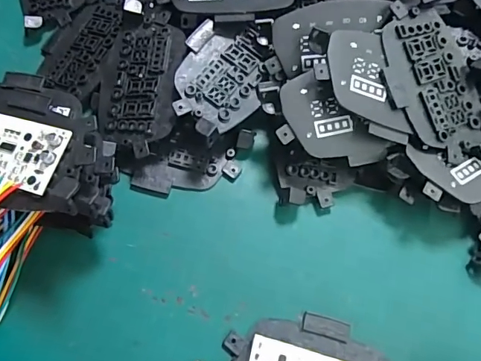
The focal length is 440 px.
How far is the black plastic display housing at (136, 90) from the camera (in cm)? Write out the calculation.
Opposite edges: (155, 21), (135, 157)
True span ≈ 9.9 cm
Span in pixels = √((155 - 135)² + (157 - 21)²) = 137 px
Depth = focal length · true span / span in pixels = 440 · 9.9 / 137 = 31.8 cm
